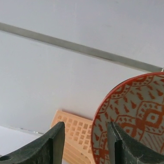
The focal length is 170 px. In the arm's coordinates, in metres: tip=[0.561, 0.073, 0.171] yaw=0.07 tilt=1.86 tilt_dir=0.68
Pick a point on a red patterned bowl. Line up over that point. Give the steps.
Red patterned bowl: at (162, 124)
Where the gripper would land: (94, 127)
Gap right in the image ≈ 0.024 m
Gap up in the image ≈ 0.007 m
Image right, in the arm's axes = (cos(yaw), sin(yaw)) = (cos(0.07), sin(0.07)) = (0.998, 0.070)
Image up, in the arm's axes = (-sin(yaw), cos(yaw)) = (-0.070, 0.998)
Move = gap right · image right + gap up · image up = 0.024 · (0.998, 0.070) + 0.007 · (-0.070, 0.998) = (0.023, 0.009) m
Goal = tip + move = (0.561, 0.073) + (0.023, 0.009) = (0.584, 0.082) m
Length of the move = √(0.023² + 0.009²) = 0.025 m
Lined up to begin with (within 0.02 m)? 0.025 ≥ 0.02, so no
